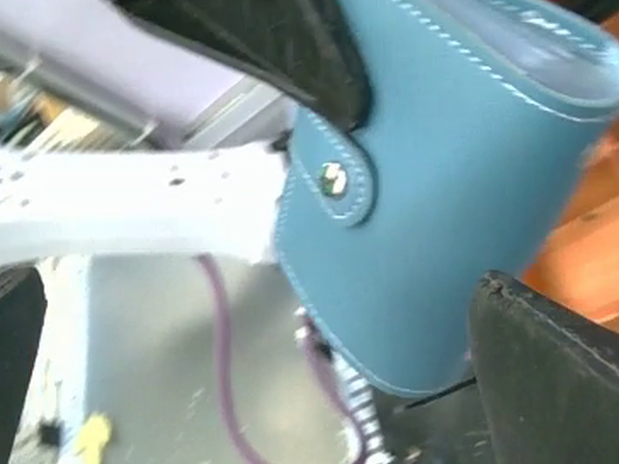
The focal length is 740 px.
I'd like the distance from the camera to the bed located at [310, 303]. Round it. This photo doesn't show any bed.
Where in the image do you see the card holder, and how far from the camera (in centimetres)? [454, 199], 16 cm
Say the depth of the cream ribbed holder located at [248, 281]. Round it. I don't see a cream ribbed holder.
